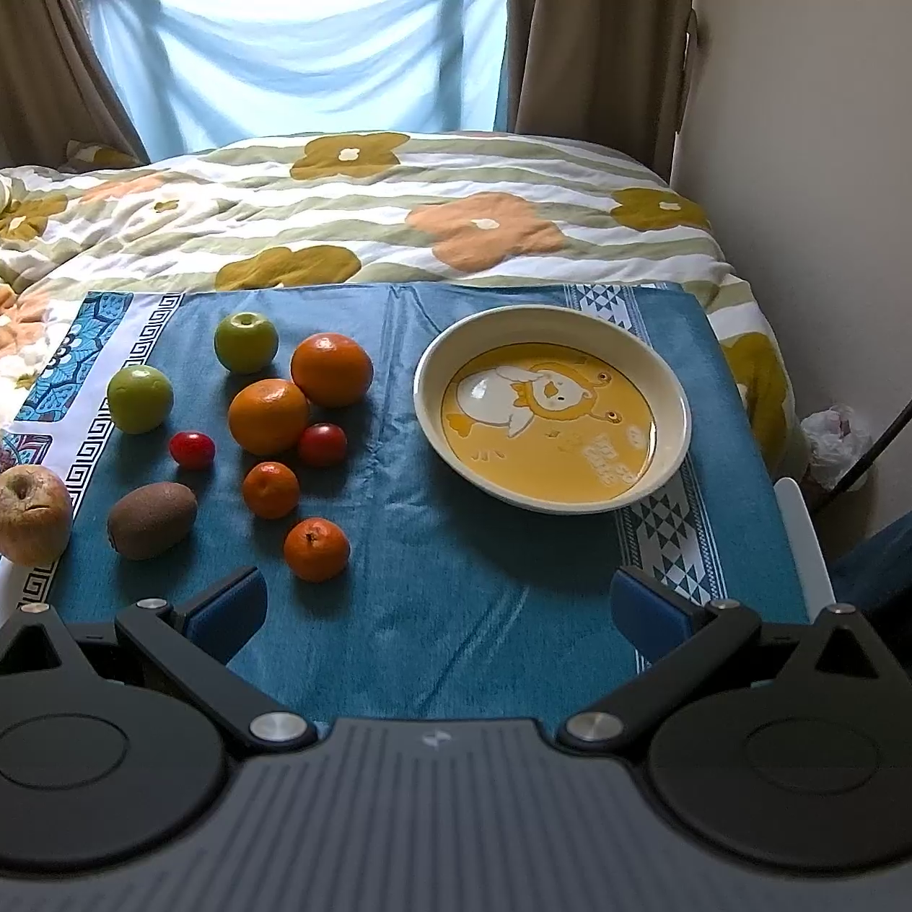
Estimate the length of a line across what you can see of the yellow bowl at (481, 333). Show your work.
Real size ~ 19.7 cm
Edges: (415, 370), (687, 448)
Apparent size = sqrt((687 - 415)**2 + (448 - 370)**2) = 283 px
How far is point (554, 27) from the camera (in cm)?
107.6
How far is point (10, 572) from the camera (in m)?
0.302
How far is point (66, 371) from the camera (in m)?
0.435
